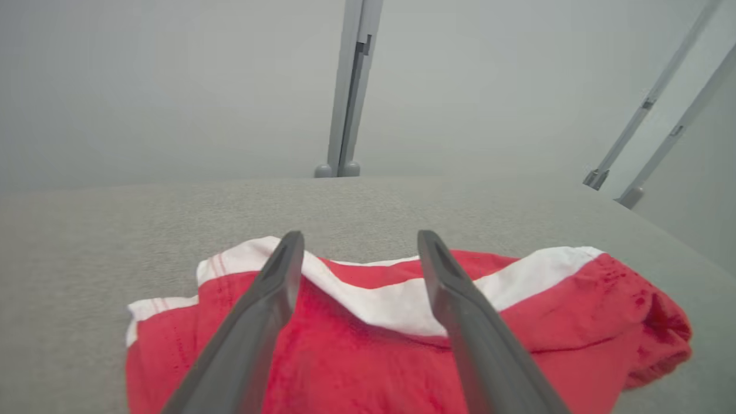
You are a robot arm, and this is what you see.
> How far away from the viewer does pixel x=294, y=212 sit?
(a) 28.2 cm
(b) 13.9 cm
a
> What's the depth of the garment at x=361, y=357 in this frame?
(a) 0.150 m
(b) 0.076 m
a
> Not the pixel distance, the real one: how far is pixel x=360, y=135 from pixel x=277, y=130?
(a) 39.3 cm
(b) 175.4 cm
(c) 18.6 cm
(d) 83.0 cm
c
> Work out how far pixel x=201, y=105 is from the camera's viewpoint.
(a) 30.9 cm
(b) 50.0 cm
b
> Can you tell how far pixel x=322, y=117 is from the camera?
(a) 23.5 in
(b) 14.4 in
a
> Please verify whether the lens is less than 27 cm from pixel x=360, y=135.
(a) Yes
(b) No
b
